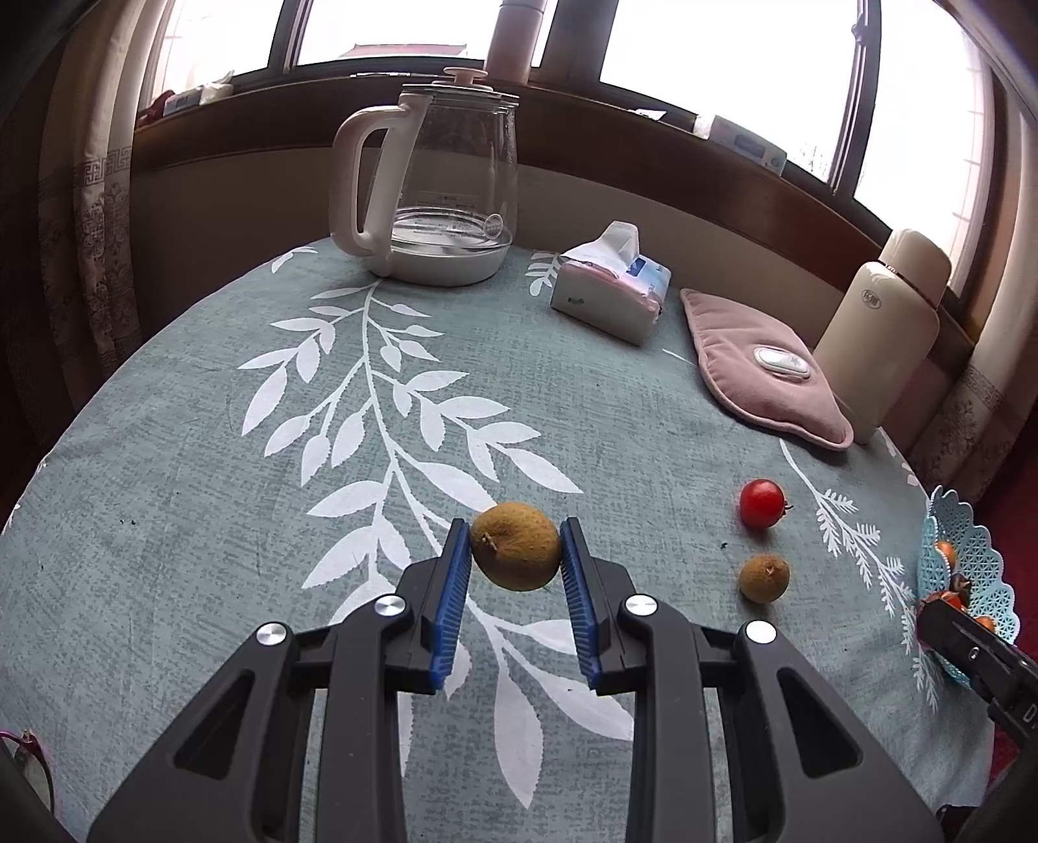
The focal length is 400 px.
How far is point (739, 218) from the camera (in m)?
0.445
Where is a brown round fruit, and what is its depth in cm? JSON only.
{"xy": [517, 548], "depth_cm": 10.8}
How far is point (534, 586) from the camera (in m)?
0.112
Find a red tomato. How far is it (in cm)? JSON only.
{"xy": [762, 502], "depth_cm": 19.3}
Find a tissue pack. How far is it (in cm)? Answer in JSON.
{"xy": [607, 285], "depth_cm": 31.4}
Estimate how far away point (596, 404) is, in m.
0.247
